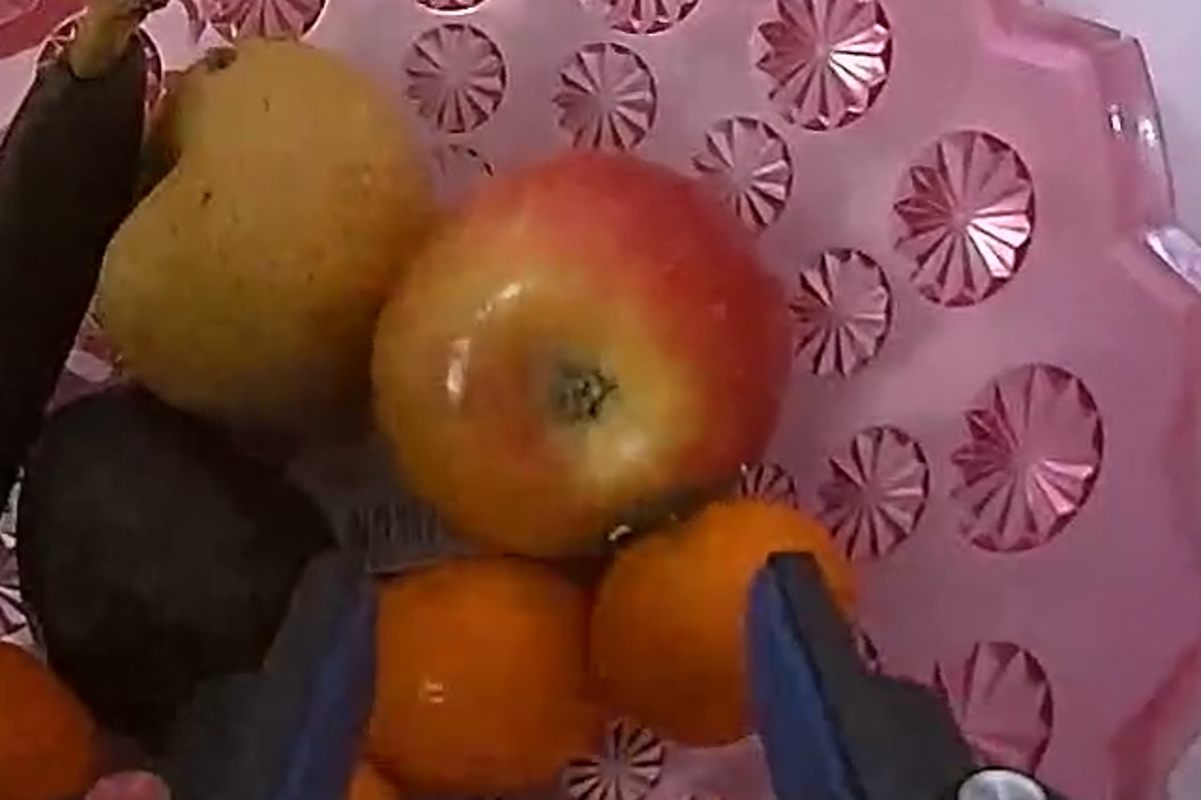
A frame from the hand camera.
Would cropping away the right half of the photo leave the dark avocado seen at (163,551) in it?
yes
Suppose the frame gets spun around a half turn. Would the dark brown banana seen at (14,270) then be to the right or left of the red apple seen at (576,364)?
right
